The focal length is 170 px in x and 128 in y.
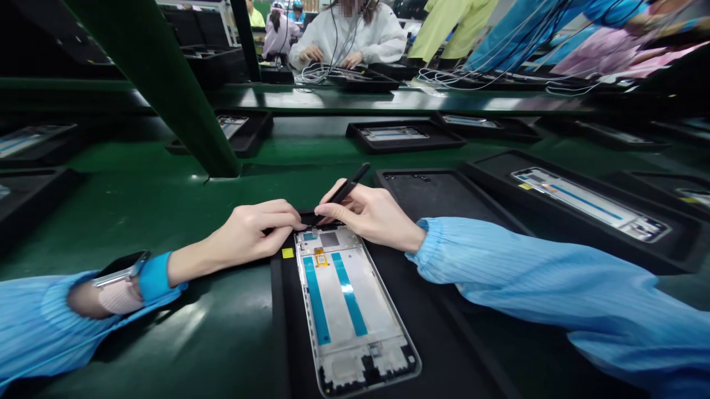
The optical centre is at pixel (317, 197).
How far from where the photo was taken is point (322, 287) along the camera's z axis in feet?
0.533

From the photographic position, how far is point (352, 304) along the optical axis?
6.02 inches

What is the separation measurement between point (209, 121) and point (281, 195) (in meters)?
0.152

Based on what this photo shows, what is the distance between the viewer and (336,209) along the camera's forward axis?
17.0 cm

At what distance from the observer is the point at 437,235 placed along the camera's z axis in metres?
0.155

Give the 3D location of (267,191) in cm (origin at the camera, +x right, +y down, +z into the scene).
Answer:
(-7.8, -1.2, 26.9)

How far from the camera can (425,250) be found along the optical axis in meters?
0.152

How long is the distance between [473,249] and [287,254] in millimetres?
165

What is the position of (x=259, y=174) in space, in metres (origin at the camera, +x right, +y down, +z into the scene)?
(-0.098, -0.052, 0.292)

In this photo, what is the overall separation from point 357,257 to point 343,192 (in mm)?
94

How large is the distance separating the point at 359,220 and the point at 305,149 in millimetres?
284

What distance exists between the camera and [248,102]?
0.828m

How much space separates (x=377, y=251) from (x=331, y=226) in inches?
2.41

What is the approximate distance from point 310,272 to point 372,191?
0.121 metres

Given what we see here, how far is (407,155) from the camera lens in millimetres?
360

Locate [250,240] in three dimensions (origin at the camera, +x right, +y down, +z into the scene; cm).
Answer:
(-5.8, 4.9, 14.9)

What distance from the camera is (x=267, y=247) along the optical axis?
15.6cm

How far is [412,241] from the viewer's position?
15.6cm
